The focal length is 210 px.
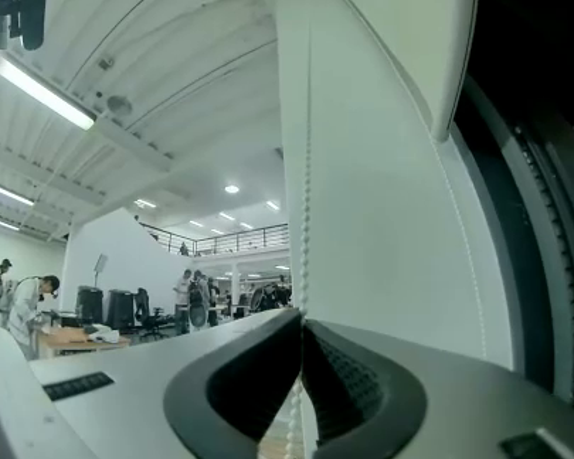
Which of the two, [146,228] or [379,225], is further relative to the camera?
[146,228]

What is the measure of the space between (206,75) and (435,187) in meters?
1.699

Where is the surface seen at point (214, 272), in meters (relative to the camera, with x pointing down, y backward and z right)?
(0.863, -4.138, -1.429)

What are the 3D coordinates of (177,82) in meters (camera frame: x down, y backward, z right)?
(-1.084, -1.310, -0.843)

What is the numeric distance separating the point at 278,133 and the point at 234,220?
255.8 centimetres

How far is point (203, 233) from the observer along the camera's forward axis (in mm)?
4232

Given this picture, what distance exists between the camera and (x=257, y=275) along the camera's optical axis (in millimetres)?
4060

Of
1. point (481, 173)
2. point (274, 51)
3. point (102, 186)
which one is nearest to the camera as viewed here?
point (481, 173)

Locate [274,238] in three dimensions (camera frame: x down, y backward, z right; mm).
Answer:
(175, -4040, -243)

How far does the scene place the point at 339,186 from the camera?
0.859ft

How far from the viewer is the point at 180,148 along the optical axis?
2.047 m

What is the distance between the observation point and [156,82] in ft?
4.174

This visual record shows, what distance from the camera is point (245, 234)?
13.577 ft

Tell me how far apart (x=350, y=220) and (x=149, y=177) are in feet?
8.992

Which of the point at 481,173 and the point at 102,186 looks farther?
the point at 102,186

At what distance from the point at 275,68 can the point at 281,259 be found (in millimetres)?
3160

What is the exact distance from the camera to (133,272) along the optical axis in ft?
12.260

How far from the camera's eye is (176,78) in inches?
49.96

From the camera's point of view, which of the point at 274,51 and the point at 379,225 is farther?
the point at 274,51

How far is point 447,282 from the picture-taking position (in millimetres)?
192

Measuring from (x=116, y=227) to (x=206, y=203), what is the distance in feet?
6.211

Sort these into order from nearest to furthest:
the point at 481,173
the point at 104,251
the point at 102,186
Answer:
the point at 481,173 < the point at 102,186 < the point at 104,251

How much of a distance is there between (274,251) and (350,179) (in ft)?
12.379
